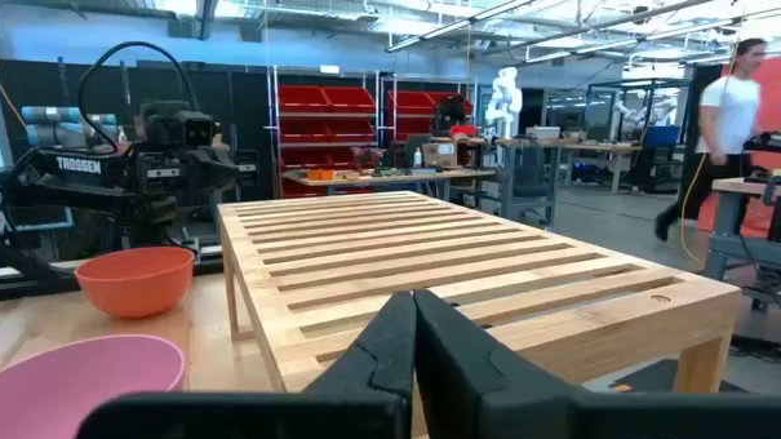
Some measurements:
Q1. Which way to the pink plastic bowl at (22, 412) from the tool tip, left or right?
A1. left

Q2. Based on the hand-eye camera, up or down to aim at the pink plastic bowl at (22, 412)?
A2. down

Q3. How far forward is the pink plastic bowl at (22, 412), measured from the fingertips along where the gripper points, in inches?
A3. 6.3in

